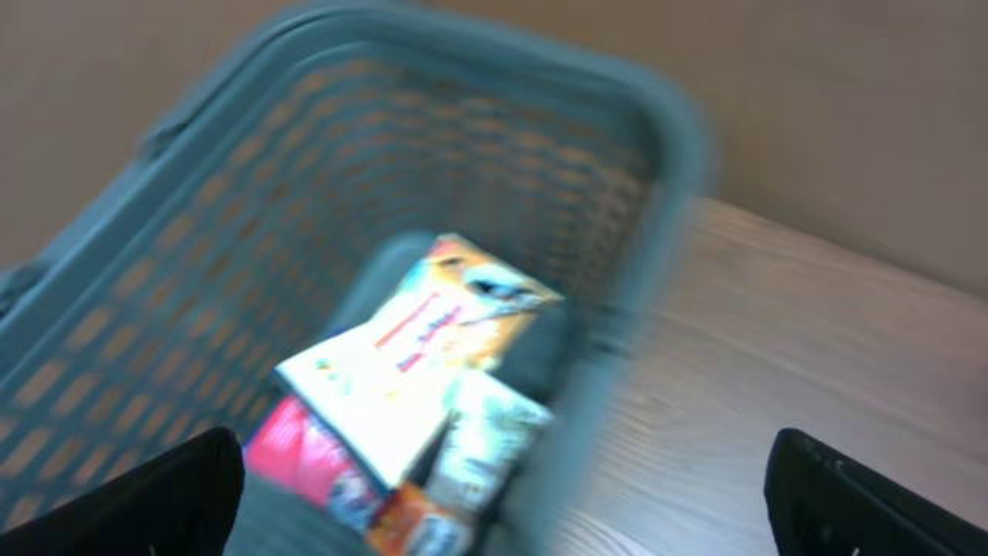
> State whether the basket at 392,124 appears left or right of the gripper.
left
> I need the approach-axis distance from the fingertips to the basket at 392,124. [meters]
approximately 0.347 meters
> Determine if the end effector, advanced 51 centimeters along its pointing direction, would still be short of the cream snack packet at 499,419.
nope
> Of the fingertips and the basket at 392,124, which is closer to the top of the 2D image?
the basket at 392,124
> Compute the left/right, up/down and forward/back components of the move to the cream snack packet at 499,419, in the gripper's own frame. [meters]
right by 0.003 meters; down by 0.223 meters; forward by 0.260 meters
